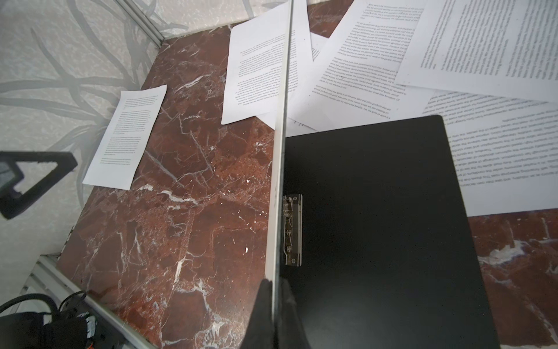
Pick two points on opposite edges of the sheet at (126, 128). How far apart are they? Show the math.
Physical size: about 29.3 cm
Edges: (105, 186), (142, 90)
Size in pixels = sqrt((142 - 105)^2 + (186 - 90)^2) = 103 px
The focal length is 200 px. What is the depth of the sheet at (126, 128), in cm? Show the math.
Distance = focal length * physical size / size in pixels = 200 * 29.3 / 103 = 56.9 cm
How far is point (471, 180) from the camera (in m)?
0.245
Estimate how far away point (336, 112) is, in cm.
34.3
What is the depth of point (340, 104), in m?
0.346
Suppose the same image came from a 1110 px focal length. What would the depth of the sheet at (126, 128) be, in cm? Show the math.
Distance = focal length * physical size / size in pixels = 1110 * 29.3 / 103 = 315.8 cm
